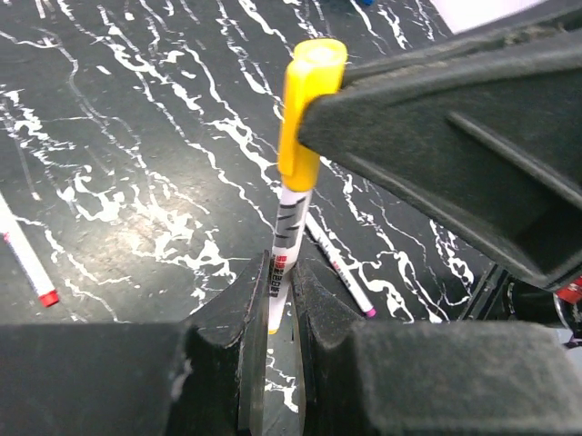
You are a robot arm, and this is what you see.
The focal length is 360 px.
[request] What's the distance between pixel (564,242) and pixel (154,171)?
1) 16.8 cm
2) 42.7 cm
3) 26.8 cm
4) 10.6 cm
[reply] 3)
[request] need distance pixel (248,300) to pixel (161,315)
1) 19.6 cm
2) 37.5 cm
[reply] 1)
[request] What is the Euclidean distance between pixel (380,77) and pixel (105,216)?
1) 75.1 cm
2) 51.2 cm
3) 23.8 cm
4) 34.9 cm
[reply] 3)
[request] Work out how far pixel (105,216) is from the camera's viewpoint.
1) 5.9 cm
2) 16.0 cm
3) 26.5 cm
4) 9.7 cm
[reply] 3)
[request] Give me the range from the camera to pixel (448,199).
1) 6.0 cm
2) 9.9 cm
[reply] 2)
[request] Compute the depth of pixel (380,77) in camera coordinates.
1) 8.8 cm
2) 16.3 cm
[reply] 1)
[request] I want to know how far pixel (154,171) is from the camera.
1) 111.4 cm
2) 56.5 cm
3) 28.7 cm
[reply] 3)
